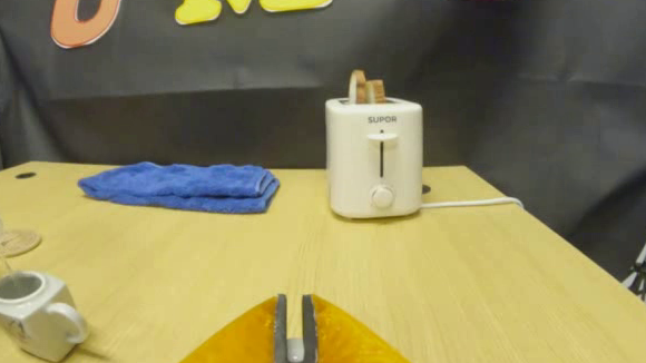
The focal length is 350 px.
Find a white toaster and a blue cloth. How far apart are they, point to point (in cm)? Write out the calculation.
White toaster: pixel (373, 130), depth ≈ 42.7 cm
Blue cloth: pixel (221, 188), depth ≈ 53.2 cm
Offset in the image plane ≈ 23.2 cm
Depth offset = 53.2 - 42.7 = 10.5 cm
Straight-line distance = √(offset in the image plane² + depth offset²) = √(23.2² + 10.5²) = 25.5 cm
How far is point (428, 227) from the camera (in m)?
0.412
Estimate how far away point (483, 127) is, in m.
0.618
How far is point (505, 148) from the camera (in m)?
0.607
